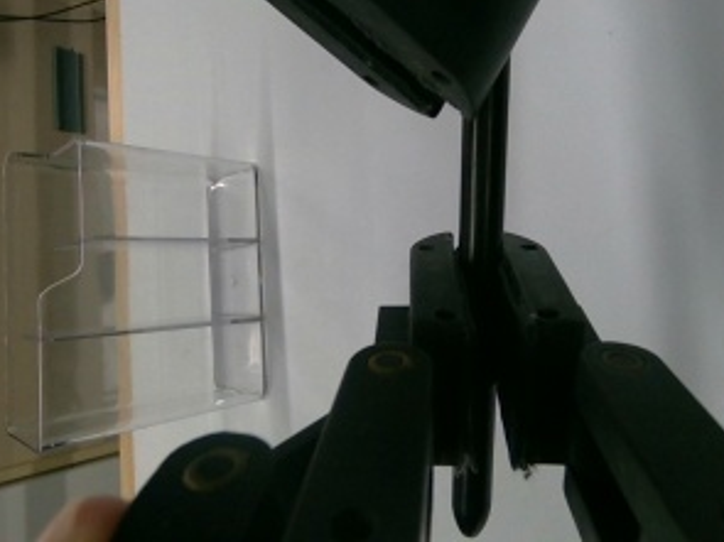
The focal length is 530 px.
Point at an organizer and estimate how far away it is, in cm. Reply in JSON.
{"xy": [133, 256], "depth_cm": 23.5}
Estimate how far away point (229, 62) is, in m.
0.311
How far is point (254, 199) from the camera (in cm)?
28.5
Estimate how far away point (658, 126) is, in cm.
14.8
